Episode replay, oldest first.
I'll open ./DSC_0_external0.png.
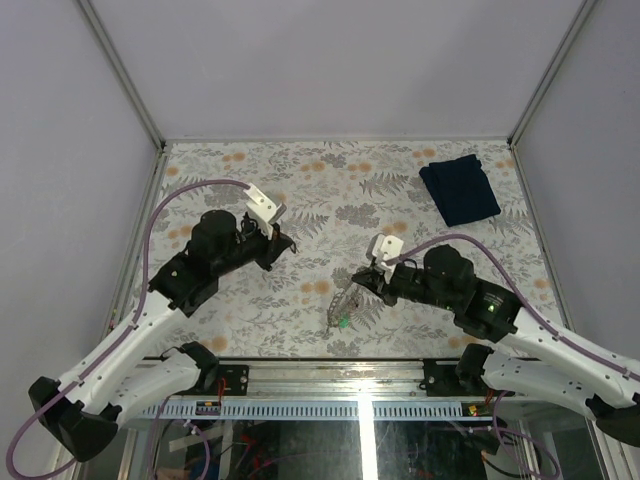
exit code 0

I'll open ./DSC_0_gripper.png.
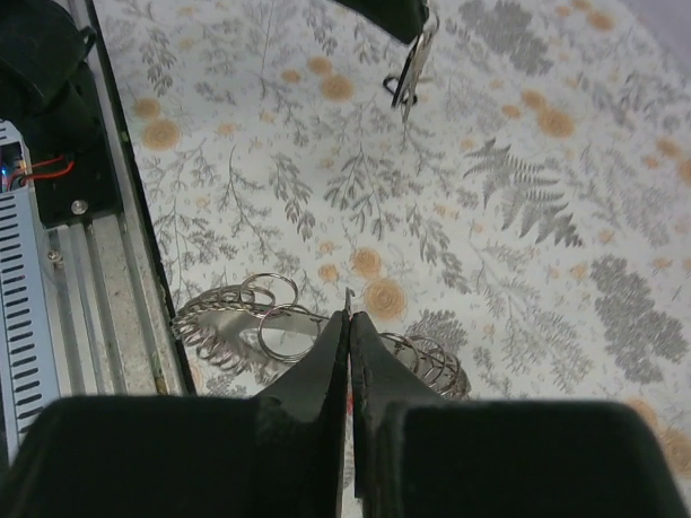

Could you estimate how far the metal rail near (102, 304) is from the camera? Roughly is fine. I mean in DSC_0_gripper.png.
about 388 millimetres
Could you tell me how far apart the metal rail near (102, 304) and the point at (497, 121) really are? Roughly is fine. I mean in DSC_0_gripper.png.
about 459 millimetres
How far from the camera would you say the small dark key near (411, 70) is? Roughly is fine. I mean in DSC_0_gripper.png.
about 227 millimetres
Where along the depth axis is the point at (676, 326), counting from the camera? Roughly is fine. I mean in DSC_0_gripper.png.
about 425 millimetres
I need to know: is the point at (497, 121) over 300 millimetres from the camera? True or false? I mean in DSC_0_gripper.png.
true
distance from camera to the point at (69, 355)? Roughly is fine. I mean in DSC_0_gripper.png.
about 368 millimetres
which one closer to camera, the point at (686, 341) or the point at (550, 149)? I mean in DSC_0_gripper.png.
the point at (686, 341)
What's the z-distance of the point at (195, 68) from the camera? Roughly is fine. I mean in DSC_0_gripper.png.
about 511 millimetres
